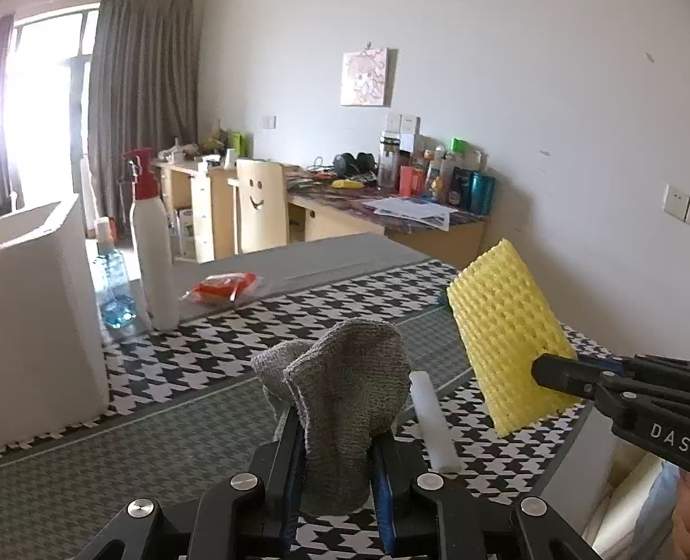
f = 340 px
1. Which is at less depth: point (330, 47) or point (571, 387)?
point (571, 387)
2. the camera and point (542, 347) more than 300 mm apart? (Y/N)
N
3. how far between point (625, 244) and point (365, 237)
about 849 mm
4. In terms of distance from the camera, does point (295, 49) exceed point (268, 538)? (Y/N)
Y
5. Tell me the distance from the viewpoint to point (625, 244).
about 817 mm
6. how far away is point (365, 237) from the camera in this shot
about 710 mm
